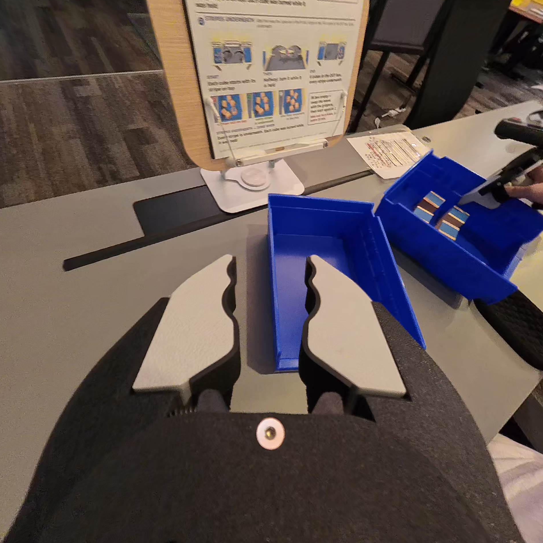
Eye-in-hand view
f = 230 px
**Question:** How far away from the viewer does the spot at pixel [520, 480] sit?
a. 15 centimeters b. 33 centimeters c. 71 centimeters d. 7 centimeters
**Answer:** b.

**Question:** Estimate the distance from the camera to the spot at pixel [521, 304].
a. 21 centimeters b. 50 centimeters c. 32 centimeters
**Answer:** b.

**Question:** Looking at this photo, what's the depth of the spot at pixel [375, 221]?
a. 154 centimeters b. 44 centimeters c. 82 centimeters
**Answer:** b.

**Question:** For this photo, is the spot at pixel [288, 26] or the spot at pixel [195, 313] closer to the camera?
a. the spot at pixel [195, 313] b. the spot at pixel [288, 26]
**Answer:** a.

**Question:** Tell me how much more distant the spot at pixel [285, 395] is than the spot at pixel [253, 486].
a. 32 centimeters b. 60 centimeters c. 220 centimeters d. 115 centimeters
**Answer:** a.

